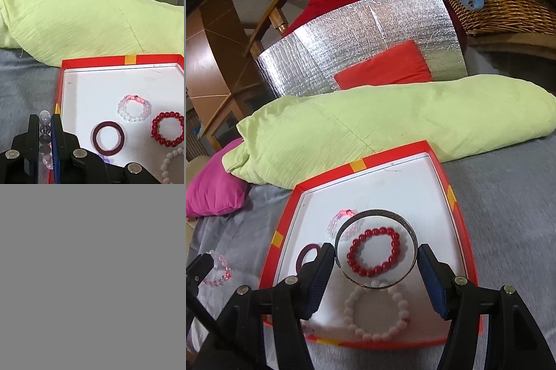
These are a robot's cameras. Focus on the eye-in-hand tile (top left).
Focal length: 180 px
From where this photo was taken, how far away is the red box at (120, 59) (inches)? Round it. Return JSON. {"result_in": 14}
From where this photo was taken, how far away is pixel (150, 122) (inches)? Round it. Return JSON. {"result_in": 10}
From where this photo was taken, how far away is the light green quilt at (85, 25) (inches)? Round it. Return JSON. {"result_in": 13}
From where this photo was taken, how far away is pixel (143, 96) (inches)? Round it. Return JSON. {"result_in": 12}
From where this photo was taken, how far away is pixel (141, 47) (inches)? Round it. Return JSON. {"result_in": 14}
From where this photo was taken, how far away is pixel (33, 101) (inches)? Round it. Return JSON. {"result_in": 12}
